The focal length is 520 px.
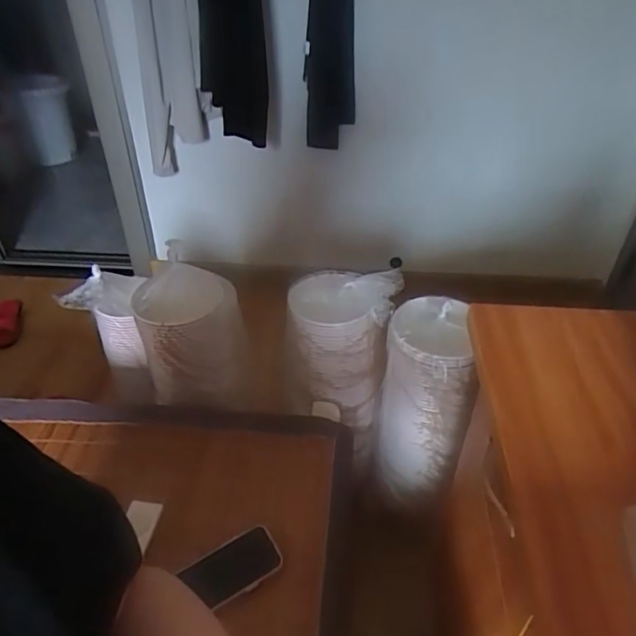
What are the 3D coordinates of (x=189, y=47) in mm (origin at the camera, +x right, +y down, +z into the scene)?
(-382, -804, 1556)

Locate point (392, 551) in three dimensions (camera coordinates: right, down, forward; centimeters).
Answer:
(15.3, 47.8, 107.2)

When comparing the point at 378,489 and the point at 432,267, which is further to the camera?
the point at 432,267

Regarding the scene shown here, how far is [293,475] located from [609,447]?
1.519 feet

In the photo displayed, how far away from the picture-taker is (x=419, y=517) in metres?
1.05

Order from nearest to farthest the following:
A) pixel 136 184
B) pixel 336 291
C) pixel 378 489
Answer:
1. pixel 336 291
2. pixel 378 489
3. pixel 136 184

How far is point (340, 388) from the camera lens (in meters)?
0.98

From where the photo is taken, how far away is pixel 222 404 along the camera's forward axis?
3.311 ft

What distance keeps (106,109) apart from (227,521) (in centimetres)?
154.9

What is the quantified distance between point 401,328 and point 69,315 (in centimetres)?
152.9

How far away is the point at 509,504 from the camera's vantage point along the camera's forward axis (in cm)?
54.7

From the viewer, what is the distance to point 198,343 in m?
0.94

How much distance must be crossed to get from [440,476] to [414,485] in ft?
0.18

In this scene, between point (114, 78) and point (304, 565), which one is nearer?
point (304, 565)

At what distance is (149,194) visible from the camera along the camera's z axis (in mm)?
1838

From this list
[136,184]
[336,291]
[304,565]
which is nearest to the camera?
[304,565]

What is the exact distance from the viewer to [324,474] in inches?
31.77

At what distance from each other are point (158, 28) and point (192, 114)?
25.7cm

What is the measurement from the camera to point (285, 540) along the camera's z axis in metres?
0.77

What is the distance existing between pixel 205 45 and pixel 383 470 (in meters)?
1.29

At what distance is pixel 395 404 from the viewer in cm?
95.2

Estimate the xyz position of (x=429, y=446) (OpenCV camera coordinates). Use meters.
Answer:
(0.207, 0.238, 0.970)

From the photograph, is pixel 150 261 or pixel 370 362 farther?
pixel 150 261
